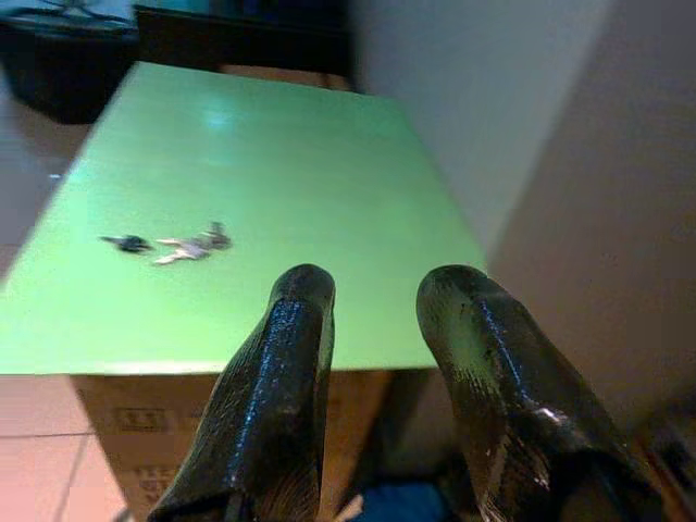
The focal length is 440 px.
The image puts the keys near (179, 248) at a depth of 42.0 centimeters.
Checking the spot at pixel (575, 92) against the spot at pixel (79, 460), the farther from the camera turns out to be the spot at pixel (79, 460).
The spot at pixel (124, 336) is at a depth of 34.3 centimeters.
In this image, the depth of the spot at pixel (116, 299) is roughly 36.5 centimeters.
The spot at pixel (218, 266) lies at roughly 41.2 centimeters from the camera.
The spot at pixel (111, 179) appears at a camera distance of 47.9 centimeters.
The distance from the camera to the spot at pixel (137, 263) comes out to 39.7 centimeters.
